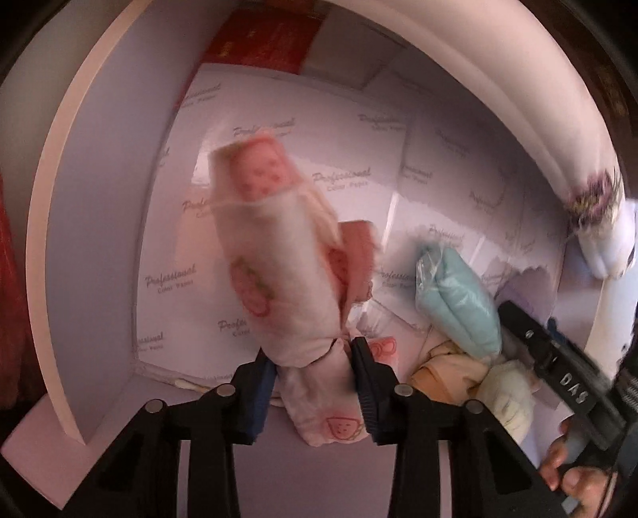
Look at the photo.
Give me the depth of the point at <376, 81>.
4.7 inches
Is distance camera to the point at <151, 208> smaller than 3 inches?
No
does the point at <379, 187> sit further than 10 inches away from the lens
No
Which has the larger distance to the camera, the point at <265, 81> or the point at <207, 408>?
The point at <265, 81>
how far away is the point at <265, 81> from the point at <379, 187>
3.9 inches
Tell me if the point at <438, 158> is beyond 2.9 inches from the camera.
Yes
So how far away from us is the point at <437, 124> in this picture?
5.3 inches
